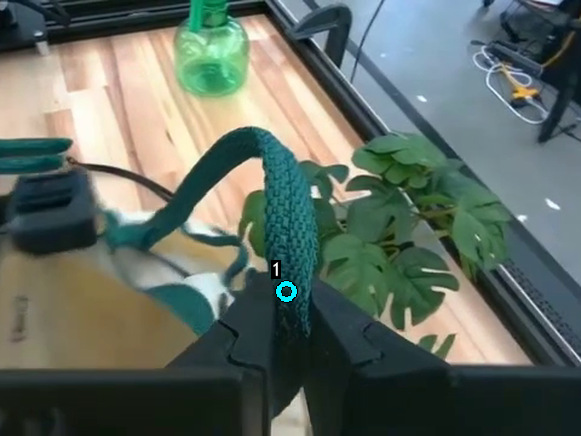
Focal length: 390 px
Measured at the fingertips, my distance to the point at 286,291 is 2.3 cm.
